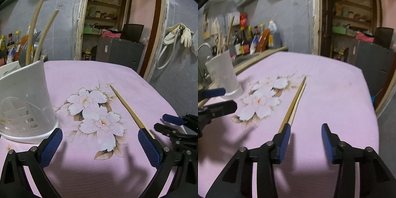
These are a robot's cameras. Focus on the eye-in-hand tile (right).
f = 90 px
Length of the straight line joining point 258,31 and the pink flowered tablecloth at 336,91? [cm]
About 87.4cm, straight-line.
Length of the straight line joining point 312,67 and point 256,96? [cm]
About 21.3cm, straight-line.
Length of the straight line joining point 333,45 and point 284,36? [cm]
About 134.3cm, straight-line.
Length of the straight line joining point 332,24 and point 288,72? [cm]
About 151.8cm, straight-line.
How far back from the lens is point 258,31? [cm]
Its depth is about 64.1cm.
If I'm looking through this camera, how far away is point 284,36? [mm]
Somewhere near 635mm.
